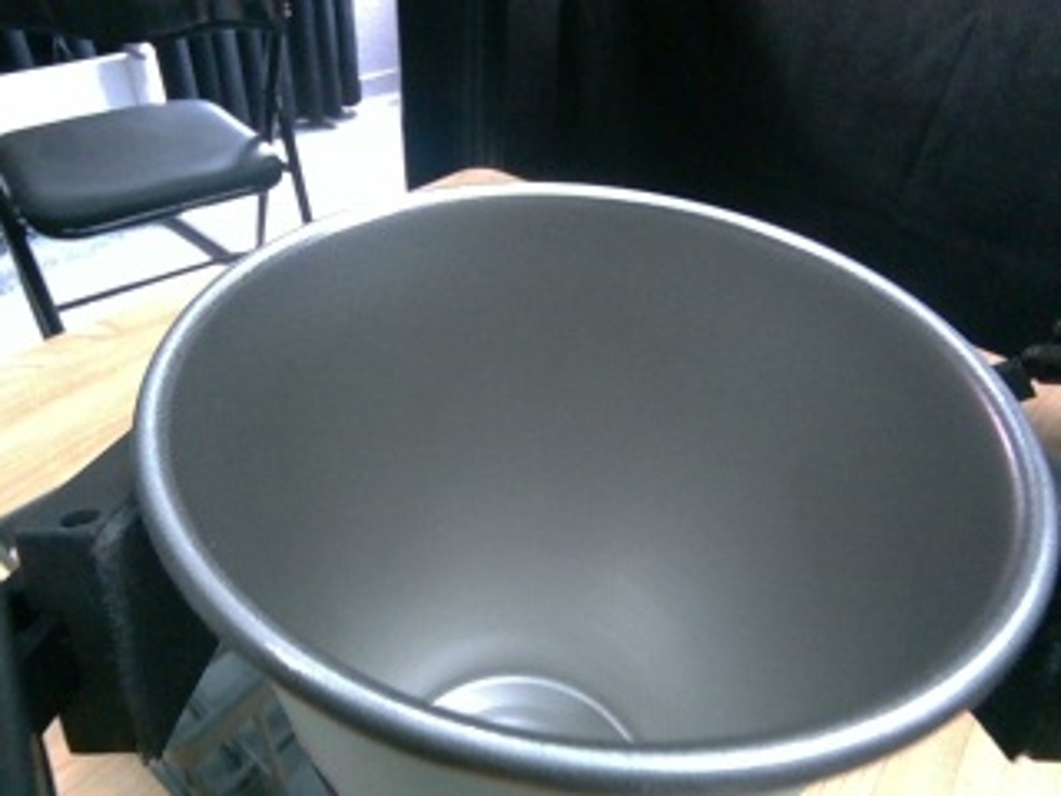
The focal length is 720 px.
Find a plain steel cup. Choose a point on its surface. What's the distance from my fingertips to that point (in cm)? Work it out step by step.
Where the fingertips would meet: pixel (548, 446), depth ≈ 11.4 cm
Plain steel cup: pixel (598, 492), depth ≈ 13.3 cm
Ahead = object depth - fingertip depth = 13.3 - 11.4 = 1.9 cm
Right of the fingertips ≈ 1.1 cm
Down from the fingertips ≈ 1.0 cm
Total distance = sqrt(ahead^2 + right^2 + down^2) = sqrt(1.9^2 + 1.1^2 + 1.0^2) = 2.4 cm
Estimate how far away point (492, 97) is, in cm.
145.1
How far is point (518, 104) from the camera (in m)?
1.507
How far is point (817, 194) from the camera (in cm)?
123.2
